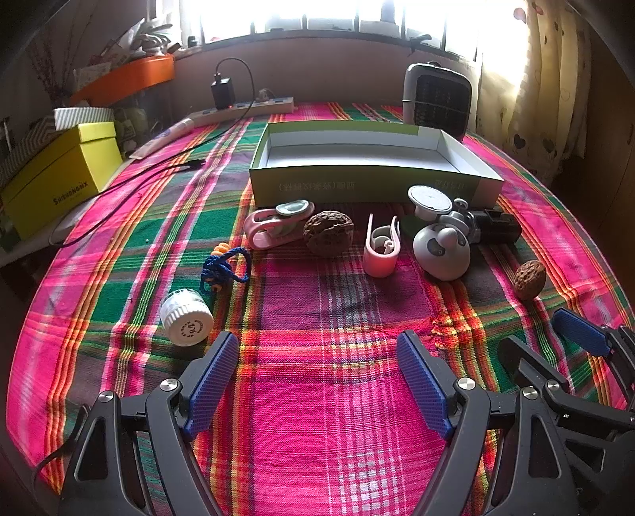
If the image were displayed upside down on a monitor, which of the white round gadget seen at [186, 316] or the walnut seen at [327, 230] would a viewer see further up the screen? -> the white round gadget
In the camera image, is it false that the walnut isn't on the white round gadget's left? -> no
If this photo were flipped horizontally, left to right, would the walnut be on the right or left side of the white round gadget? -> left
